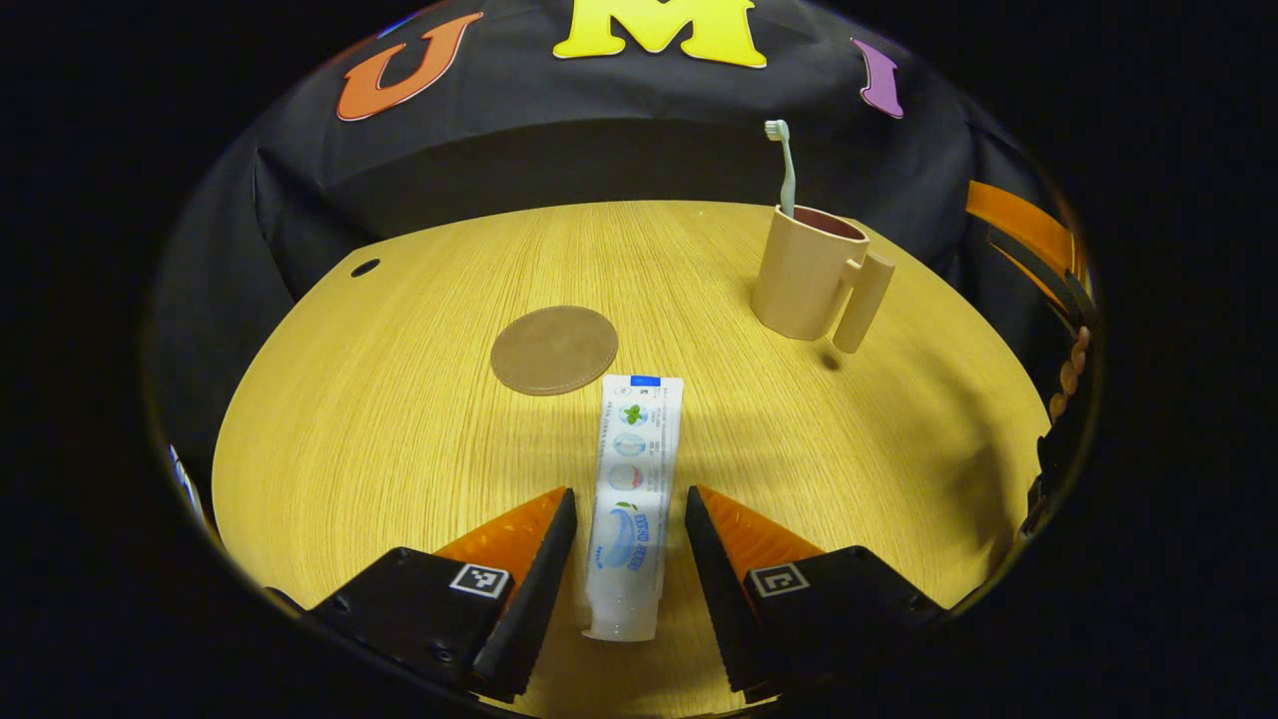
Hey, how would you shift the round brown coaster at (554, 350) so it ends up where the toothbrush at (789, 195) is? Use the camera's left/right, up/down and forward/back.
16.8 centimetres to the right, then 12.5 centimetres up, then 4.7 centimetres back

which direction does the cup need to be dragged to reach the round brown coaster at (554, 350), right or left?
left

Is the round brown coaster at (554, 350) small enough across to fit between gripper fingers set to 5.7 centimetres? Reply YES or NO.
NO

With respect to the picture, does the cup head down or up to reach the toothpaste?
down

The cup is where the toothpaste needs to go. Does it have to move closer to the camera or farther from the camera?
farther

